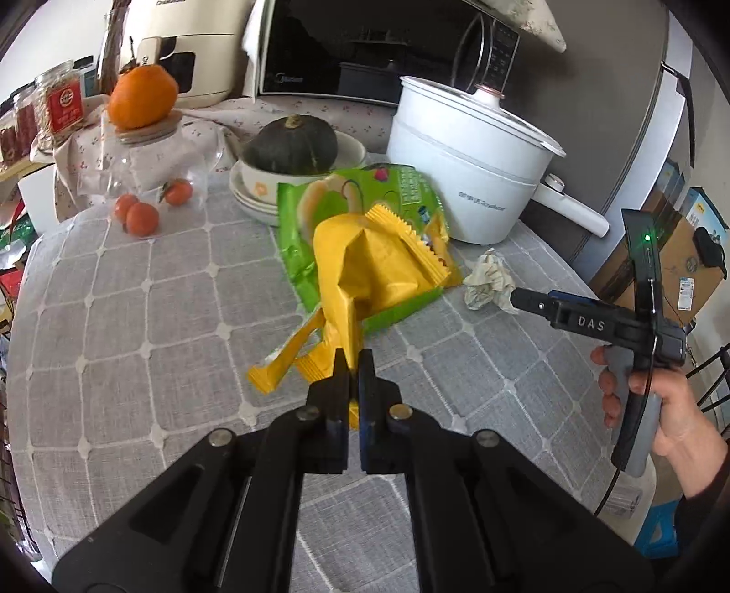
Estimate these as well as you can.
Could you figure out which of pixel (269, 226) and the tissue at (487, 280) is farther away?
pixel (269, 226)

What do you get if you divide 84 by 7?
12

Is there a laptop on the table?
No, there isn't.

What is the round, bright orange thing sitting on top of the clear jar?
It is an orange citrus fruit.

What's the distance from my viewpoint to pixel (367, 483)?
15.0 centimeters

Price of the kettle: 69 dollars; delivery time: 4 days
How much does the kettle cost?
The kettle costs 69 dollars.

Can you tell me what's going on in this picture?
A dark gripper holds a yellow wrapper above a table with a grey checked cloth, where kitchen items sit at the back and a hand holds a black device on the right.

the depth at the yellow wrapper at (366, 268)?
10.9 centimeters

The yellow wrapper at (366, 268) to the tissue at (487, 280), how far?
18.6 centimeters

